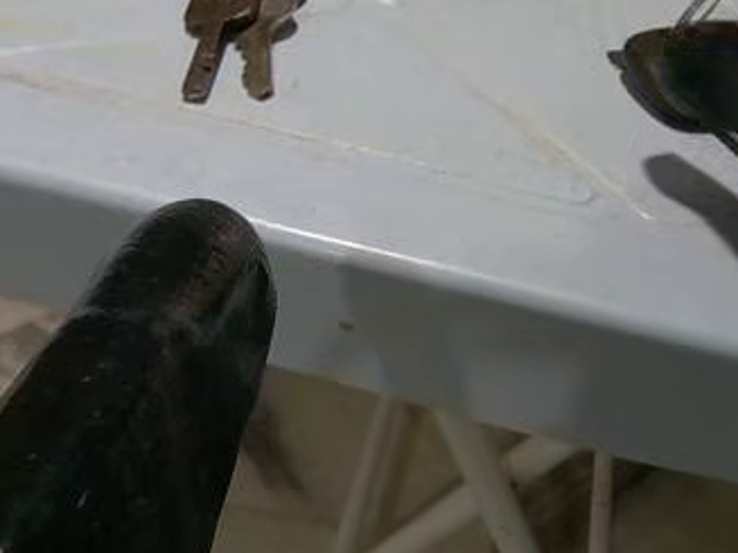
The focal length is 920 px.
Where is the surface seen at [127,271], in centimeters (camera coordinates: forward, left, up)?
(8.6, 2.1, 0.1)

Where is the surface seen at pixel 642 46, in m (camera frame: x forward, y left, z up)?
(0.241, -0.074, 0.063)

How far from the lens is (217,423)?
0.088 meters

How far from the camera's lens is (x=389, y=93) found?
23.2 cm

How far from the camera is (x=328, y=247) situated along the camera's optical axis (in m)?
0.190

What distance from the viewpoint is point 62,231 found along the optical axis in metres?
0.204

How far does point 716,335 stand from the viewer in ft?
0.587

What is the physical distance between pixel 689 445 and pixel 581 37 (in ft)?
0.418

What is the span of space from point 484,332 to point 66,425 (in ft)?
0.434

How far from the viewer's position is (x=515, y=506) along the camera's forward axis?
535 mm

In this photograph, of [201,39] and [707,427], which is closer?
[707,427]

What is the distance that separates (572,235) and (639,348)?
3.0 cm

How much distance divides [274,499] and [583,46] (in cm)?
74.2

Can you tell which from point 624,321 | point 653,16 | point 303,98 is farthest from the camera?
point 653,16

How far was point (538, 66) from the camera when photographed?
248 mm

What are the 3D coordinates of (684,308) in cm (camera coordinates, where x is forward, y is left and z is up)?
(18.4, -6.5, -0.7)

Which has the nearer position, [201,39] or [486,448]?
[201,39]

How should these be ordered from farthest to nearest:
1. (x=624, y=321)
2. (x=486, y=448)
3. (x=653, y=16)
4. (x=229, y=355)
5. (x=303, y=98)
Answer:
(x=486, y=448) > (x=653, y=16) > (x=303, y=98) > (x=624, y=321) > (x=229, y=355)

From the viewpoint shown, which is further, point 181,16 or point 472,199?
point 181,16

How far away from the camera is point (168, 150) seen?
0.208 meters

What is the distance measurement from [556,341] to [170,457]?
12.4 cm

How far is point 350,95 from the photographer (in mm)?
230

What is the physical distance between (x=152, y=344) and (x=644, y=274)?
13.8cm
